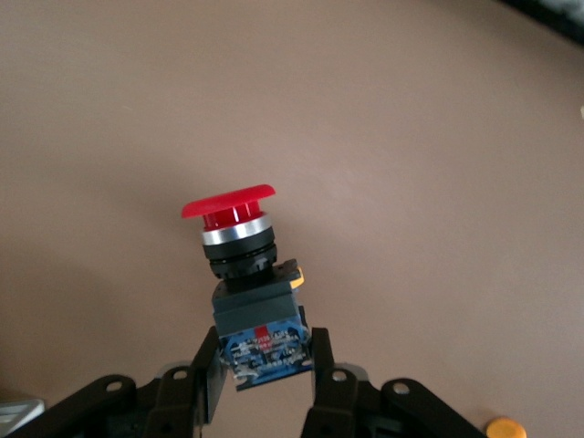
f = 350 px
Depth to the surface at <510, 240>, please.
15.3 in
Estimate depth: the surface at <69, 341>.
14.9 in
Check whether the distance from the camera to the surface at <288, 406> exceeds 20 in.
No
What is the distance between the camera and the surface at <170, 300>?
14.9 in
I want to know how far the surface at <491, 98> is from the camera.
14.7 in
